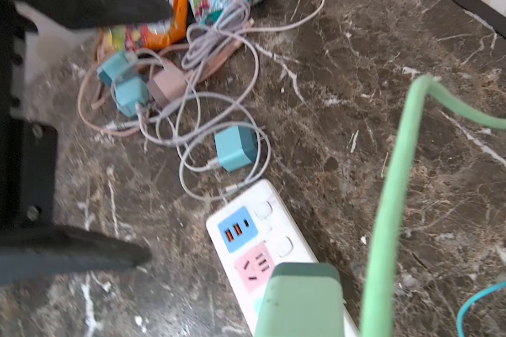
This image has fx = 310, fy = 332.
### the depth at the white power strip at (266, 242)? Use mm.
Approx. 288 millimetres

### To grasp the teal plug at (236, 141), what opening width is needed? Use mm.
Approx. 47 millimetres

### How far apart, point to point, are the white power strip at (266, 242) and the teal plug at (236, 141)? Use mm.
Approx. 120 millimetres

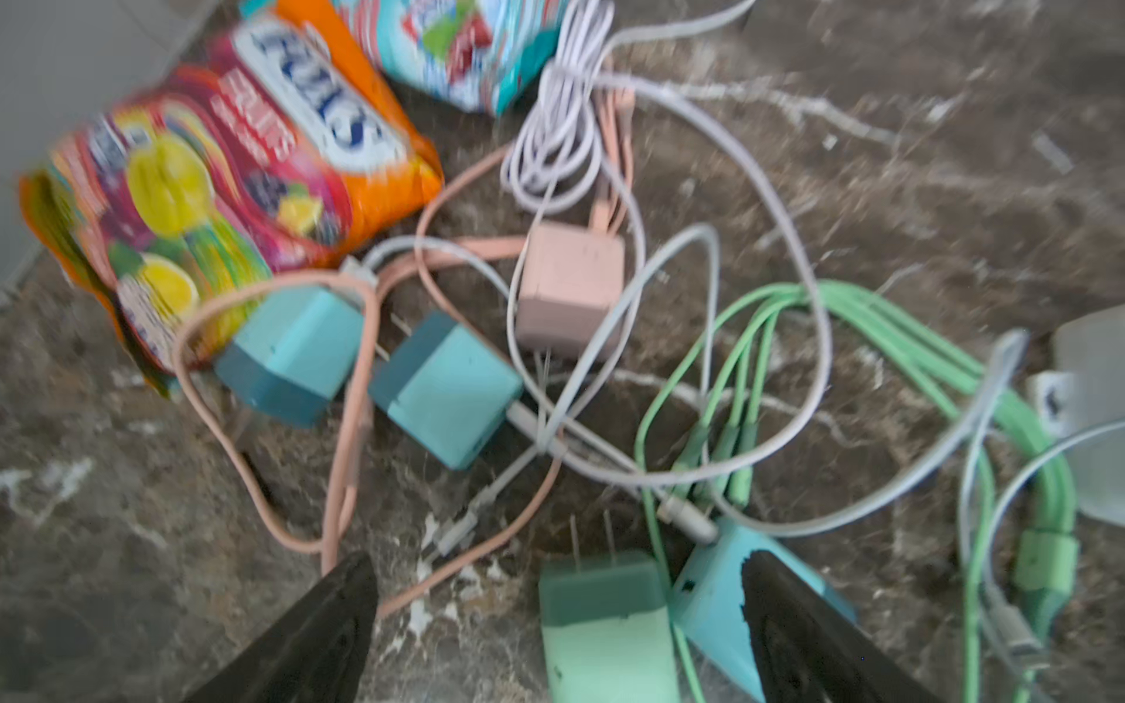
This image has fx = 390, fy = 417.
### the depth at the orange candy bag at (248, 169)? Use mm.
Approx. 165 millimetres

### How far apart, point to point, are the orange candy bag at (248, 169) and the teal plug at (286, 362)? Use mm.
Approx. 89 millimetres

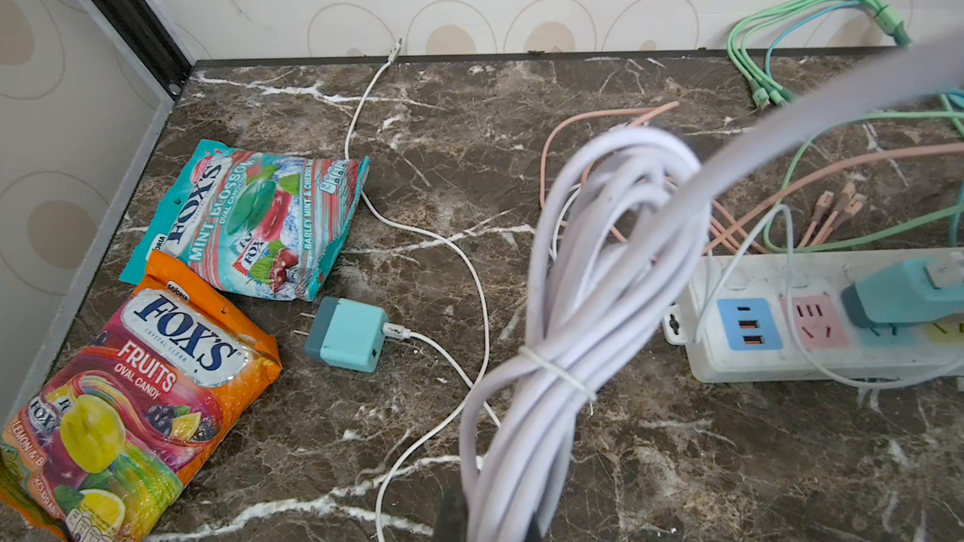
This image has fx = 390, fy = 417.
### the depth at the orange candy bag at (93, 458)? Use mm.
Approx. 233 millimetres

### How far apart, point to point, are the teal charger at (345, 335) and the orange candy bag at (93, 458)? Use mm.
Approx. 158 millimetres

